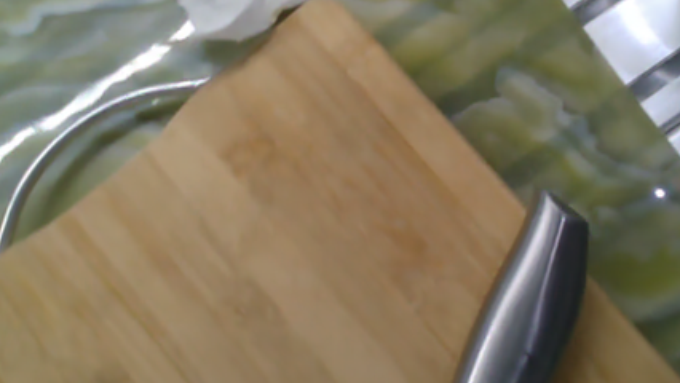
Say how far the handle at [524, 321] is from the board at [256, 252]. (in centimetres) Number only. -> 10.5
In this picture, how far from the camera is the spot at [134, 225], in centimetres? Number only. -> 29.1
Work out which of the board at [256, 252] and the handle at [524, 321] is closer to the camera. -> handle
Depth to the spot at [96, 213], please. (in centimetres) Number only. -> 29.5
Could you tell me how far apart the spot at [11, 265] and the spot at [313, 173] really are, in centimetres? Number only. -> 12.4
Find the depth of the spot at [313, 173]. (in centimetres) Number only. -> 28.3
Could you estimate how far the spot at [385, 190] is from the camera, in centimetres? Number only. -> 27.8
